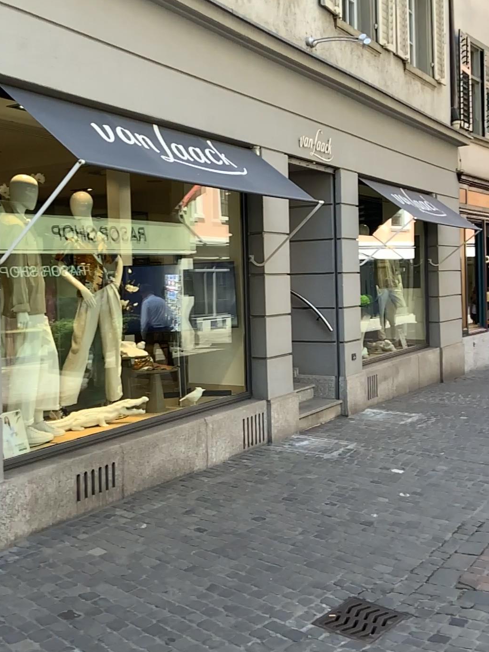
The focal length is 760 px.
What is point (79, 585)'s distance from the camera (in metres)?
3.96

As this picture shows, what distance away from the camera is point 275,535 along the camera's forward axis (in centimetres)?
474

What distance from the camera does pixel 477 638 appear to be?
3466 mm

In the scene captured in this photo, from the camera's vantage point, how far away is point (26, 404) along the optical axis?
189 inches

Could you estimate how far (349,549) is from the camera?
456 cm

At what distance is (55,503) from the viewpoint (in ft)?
16.0

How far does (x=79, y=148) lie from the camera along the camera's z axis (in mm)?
4765

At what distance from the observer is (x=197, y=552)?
442 centimetres

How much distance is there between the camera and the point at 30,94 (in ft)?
14.7
